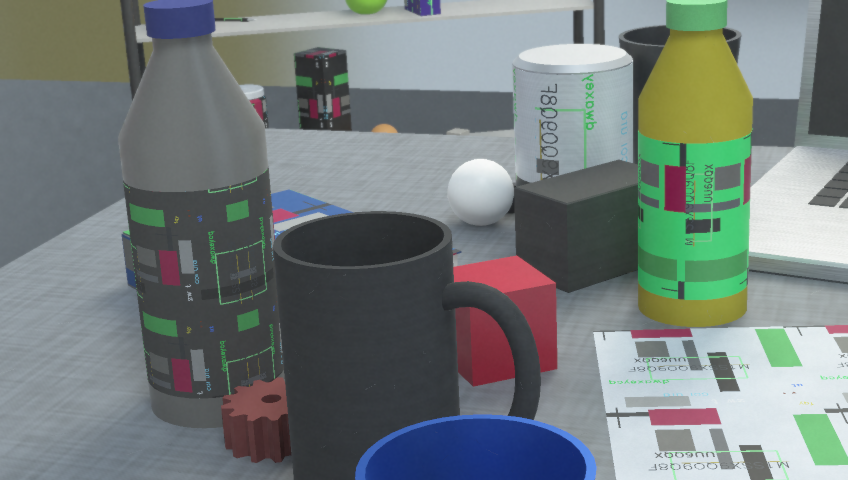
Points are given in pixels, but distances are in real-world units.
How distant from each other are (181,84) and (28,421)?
0.592ft

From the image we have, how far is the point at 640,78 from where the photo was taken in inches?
34.25

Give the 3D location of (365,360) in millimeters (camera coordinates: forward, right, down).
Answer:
(513, -22, 45)

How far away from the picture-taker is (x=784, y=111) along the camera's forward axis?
4918 mm

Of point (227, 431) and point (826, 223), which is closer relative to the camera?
point (227, 431)

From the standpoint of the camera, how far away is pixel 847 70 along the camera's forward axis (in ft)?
3.17

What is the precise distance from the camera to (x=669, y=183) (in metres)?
0.69

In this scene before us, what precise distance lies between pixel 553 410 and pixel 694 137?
0.517 feet

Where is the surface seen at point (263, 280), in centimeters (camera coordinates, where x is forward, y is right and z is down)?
(62.3, -7.3, 1.8)

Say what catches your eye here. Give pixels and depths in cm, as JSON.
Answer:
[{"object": "bottle", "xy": [694, 174], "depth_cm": 68.6}]

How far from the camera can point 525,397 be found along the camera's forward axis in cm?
52.2

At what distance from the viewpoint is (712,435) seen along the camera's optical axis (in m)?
0.60

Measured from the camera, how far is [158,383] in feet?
2.07

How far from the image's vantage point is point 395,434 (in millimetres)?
446

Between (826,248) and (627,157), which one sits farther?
(627,157)

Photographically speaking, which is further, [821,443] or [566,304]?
[566,304]

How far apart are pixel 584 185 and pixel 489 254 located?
0.09 m

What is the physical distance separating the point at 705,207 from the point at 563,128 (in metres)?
0.16
